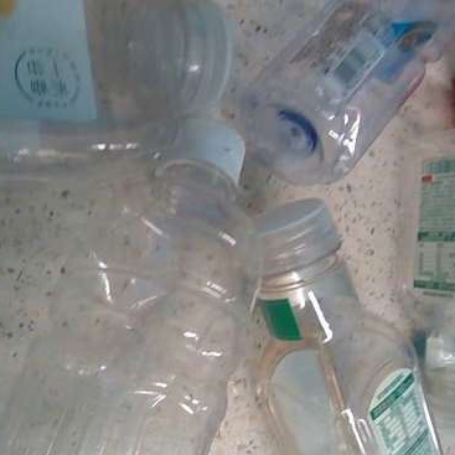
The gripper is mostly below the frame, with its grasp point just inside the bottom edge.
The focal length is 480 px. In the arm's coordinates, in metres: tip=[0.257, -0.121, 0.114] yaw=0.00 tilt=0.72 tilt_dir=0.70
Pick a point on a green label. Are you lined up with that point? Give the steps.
Green label: pixel (441, 253)
Where the gripper would land, going straight down: (59, 362)
Gap right in the image ≈ 0.188 m
Gap up in the image ≈ 0.041 m
Image right, in the arm's axes = (cos(yaw), sin(yaw)) = (cos(0.00), sin(0.00)) = (1.000, 0.000)
Image up, in the arm's axes = (-sin(yaw), cos(yaw)) = (0.000, 1.000)
Move = gap right · image right + gap up · image up = 0.188 · (1.000, 0.000) + 0.041 · (0.000, 1.000) = (0.188, 0.041) m
Target = tip + move = (0.257, -0.121) + (0.188, 0.041) = (0.445, -0.080) m
Distance to move = √(0.188² + 0.041²) = 0.192 m
Lined up (within 0.02 m)? 0.192 ≥ 0.02, so no
